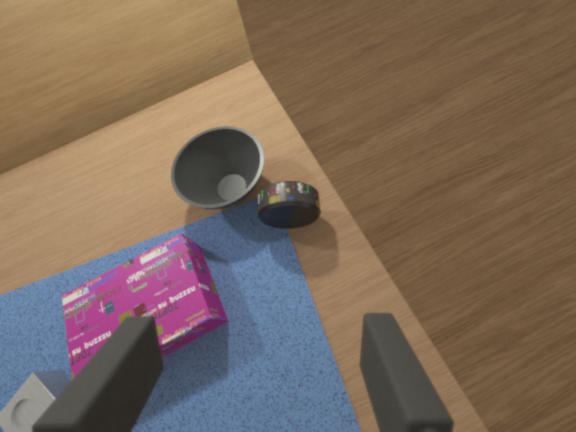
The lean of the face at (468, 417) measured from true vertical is 90°.
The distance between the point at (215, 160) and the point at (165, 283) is 20 cm.
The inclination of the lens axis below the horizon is 65°.
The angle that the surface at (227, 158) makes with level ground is 54°.
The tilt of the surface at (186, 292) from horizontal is 0°.
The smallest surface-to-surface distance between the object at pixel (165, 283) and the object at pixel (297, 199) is 10 cm.
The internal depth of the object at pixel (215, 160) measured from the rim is 7 cm.
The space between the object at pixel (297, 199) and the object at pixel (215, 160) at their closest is 1 cm.
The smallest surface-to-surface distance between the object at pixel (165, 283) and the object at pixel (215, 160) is 4 cm.
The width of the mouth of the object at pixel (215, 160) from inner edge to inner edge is 13 cm.
